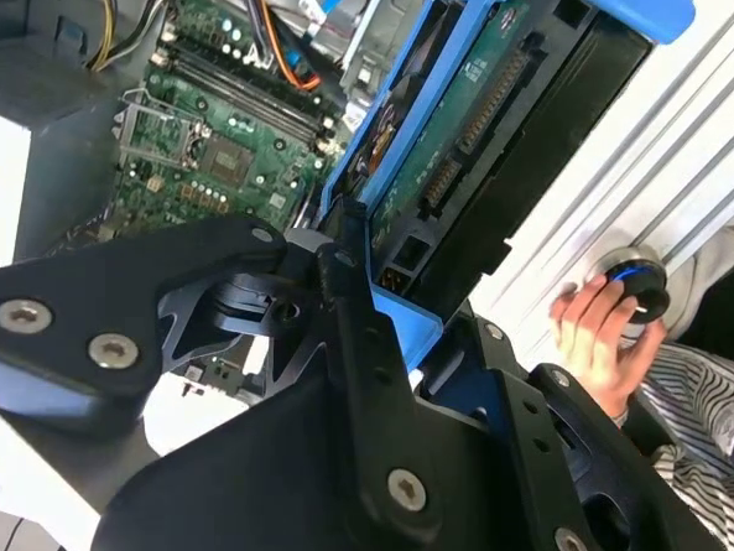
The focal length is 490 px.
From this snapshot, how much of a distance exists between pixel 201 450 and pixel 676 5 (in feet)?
0.39

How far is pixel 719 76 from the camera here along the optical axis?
0.41 metres

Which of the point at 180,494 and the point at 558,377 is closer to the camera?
the point at 180,494

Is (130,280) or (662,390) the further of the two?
(662,390)

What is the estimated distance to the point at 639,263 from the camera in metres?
0.48

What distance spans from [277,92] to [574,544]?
0.40 meters

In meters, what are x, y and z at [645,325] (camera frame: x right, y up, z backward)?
(0.275, -0.049, -0.483)

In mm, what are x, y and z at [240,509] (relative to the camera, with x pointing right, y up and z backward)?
(-16, -29, -61)

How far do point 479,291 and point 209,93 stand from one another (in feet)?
1.09

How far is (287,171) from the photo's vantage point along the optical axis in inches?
17.87

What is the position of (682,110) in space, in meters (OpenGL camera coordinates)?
(0.274, 0.143, -0.424)

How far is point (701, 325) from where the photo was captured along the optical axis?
0.74 metres

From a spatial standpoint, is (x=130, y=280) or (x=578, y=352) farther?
(x=578, y=352)

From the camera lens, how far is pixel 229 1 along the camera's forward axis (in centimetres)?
38.5

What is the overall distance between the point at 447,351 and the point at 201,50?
356 millimetres

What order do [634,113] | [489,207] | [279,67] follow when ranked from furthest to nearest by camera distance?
[634,113] > [279,67] > [489,207]

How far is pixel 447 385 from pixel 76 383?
3.62 inches

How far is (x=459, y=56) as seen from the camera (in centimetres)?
12.8

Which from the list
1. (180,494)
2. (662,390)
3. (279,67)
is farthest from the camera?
(662,390)

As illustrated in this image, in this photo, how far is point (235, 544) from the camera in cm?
5.7

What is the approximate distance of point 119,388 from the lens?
0.211 ft

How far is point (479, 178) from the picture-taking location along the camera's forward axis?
118mm
